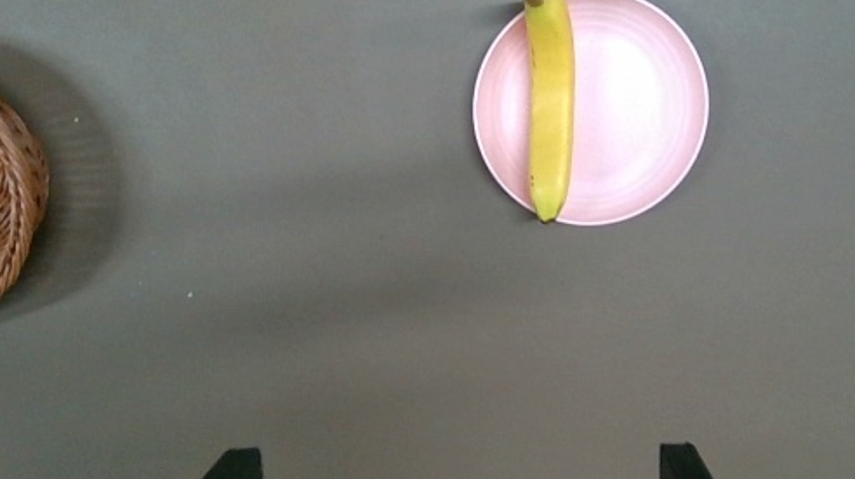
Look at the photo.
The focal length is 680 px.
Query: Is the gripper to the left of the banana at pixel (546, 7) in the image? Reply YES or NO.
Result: YES.
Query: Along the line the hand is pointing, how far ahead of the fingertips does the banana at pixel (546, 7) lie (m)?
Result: 0.360
